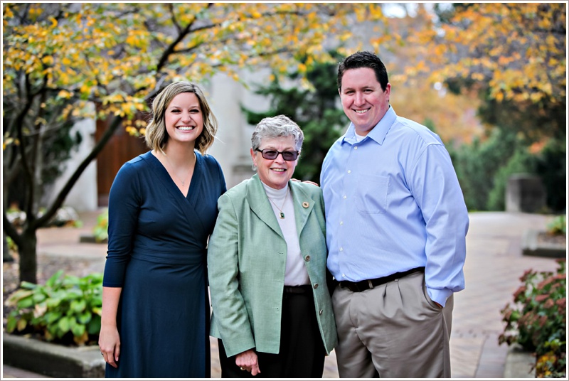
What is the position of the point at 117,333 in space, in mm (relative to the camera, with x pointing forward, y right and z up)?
(2969, -803, -690)

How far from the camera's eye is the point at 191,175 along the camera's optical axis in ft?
9.95

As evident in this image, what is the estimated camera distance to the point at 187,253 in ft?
9.68

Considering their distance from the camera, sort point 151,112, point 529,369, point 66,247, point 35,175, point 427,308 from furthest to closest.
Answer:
point 66,247 → point 35,175 → point 529,369 → point 151,112 → point 427,308

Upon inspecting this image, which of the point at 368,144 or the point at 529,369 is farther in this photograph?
the point at 529,369

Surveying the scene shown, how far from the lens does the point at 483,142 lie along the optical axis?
2548 cm

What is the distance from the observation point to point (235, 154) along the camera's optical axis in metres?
15.3

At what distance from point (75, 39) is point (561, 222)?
34.3 ft

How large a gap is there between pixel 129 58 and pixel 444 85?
42.3 feet

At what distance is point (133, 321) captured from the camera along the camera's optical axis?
295cm

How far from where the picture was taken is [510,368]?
4629mm

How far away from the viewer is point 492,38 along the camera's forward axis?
9.87 m

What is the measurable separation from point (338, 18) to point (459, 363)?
12.9 ft

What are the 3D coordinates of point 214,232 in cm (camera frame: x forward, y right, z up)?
(284, -32, -20)

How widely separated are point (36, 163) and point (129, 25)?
6.76ft

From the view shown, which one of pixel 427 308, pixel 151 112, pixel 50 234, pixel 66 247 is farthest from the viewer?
pixel 50 234

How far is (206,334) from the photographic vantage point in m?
3.06

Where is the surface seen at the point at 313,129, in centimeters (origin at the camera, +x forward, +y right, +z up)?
(1205, 56, 119)

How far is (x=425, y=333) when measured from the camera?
277cm

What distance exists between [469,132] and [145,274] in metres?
30.4

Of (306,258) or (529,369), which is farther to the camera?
(529,369)

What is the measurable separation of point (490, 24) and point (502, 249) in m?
4.33

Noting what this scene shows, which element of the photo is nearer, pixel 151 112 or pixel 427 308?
pixel 427 308
